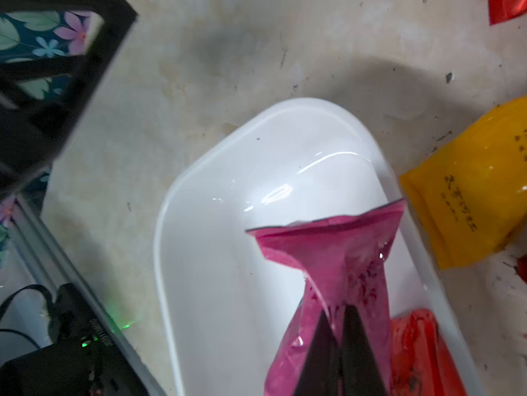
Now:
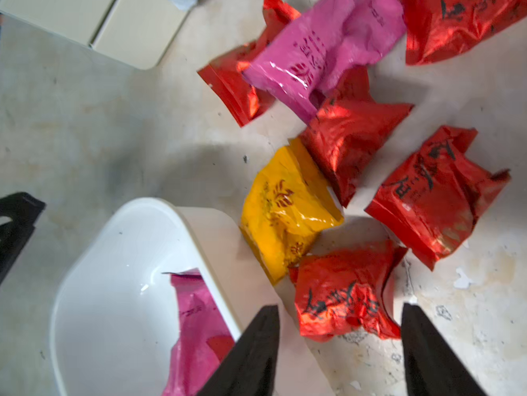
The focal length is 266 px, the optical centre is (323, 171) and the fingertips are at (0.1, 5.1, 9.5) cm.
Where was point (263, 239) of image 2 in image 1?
[498, 203]
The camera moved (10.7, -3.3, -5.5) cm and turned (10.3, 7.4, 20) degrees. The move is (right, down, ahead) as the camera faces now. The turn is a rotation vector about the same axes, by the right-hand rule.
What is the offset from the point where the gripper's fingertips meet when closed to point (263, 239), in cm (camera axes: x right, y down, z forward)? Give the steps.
In image 1: (498, 203)
Lens distortion: small
Corrected for the turn = (498, 203) rotated by (-10.3, -7.4, -20) degrees = (464, 194)
Disparity in x = 464 − 263 = 201 px
Pixels from centre = 464 − 323 = 141 px
Depth = (focal length × move right − pixels from centre × move ahead) ÷ disparity = (266 × 10.7 − 141 × (-5.5)) ÷ 201 = (2846.2 − (-775.5)) ÷ 201 = 3621.7 ÷ 201 = 18.0 cm
Right of the camera ≈ -4.1 cm
Down from the camera ≈ 4.3 cm
From the fingertips = (right, down, depth) − fingertips = (-4.1, 4.3, 18.0) − (0.1, 5.1, 9.5) = (-4.2, -0.8, 8.5) cm
Between the fingers? no
